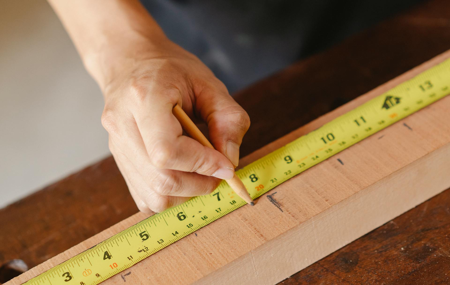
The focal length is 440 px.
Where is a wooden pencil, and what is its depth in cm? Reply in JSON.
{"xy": [205, 142], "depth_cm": 26.5}
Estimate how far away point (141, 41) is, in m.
0.328
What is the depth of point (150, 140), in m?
0.244
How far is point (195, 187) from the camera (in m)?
0.266
